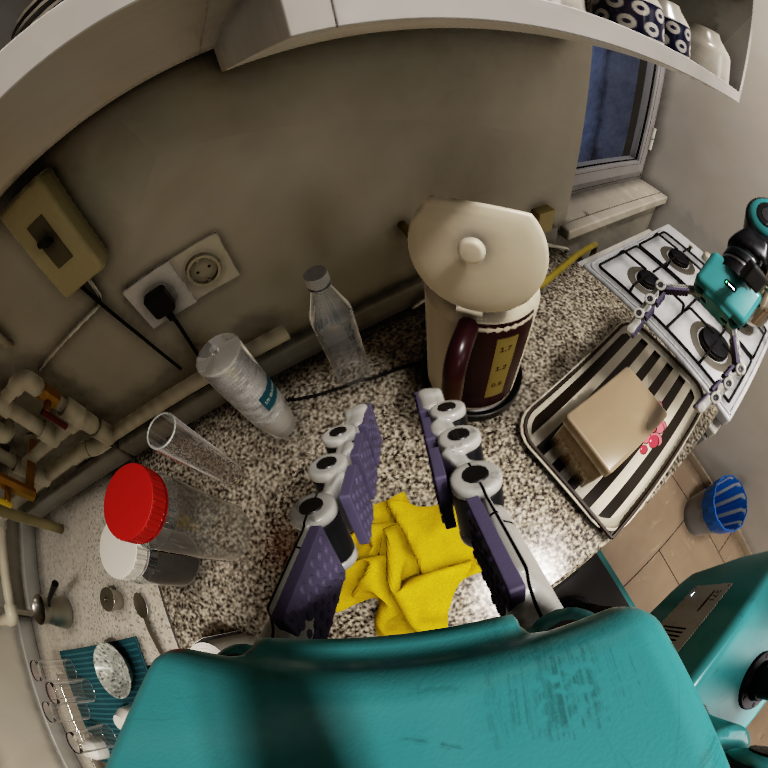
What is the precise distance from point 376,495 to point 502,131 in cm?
63.6

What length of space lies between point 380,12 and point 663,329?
80.7 centimetres

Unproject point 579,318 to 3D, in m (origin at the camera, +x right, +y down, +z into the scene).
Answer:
(0.396, -0.133, 0.595)

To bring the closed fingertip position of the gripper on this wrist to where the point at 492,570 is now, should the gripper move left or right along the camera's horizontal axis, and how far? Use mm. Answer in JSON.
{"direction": "right", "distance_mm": 18}

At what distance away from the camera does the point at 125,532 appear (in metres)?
0.264

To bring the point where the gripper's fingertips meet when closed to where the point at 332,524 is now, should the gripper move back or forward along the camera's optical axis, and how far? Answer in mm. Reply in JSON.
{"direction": "back", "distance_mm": 57}

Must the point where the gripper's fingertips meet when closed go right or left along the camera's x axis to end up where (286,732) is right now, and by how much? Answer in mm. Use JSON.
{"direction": "left", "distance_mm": 18}

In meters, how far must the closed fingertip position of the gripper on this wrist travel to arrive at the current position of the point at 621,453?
0.372

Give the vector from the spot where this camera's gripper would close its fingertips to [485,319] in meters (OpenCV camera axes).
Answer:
(0.101, -0.091, 0.193)

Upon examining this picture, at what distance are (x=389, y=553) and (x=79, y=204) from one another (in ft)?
1.924

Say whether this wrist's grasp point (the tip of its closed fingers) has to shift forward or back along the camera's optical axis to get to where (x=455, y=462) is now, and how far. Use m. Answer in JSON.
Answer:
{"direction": "back", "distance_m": 0.049}

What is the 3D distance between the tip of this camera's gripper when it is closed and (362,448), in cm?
2.6

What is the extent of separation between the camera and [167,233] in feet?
1.117

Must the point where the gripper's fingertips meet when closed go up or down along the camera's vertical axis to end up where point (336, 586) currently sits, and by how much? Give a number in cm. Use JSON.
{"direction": "down", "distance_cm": 3.5}

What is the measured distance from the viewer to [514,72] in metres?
0.345

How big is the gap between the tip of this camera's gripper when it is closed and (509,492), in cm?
38.2

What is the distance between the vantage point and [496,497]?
8.4 centimetres

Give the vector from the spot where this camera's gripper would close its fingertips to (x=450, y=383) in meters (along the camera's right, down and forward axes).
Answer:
(0.063, -0.023, 0.201)

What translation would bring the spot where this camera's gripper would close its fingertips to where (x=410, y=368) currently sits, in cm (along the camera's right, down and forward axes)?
(4.0, -5.0, 44.1)

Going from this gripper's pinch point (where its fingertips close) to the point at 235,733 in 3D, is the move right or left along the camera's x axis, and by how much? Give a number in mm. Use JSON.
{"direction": "left", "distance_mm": 25}
